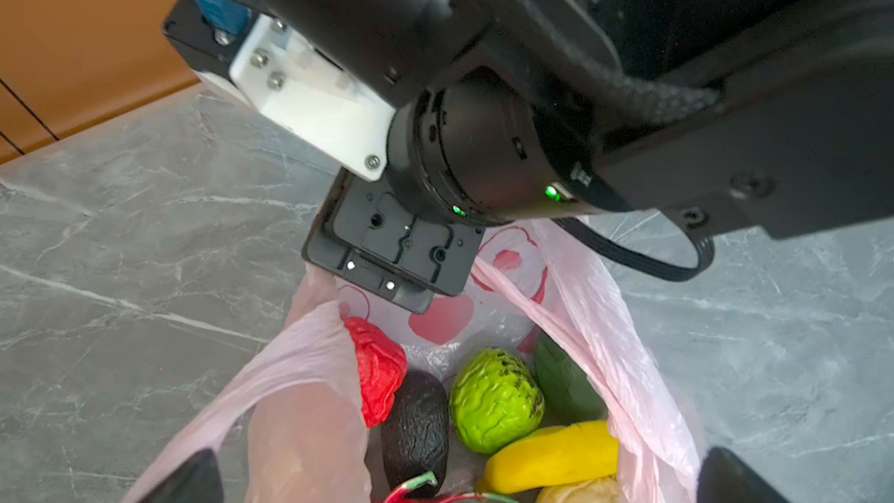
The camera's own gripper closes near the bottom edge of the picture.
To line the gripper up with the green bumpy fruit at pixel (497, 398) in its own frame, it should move 29 millimeters right and 199 millimeters down.
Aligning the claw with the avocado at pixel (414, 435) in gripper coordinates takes 32 millimeters left and 220 millimeters down.
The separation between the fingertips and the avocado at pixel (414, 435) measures 291 millimeters.
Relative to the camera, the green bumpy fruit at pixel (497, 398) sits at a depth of 362 millimeters.
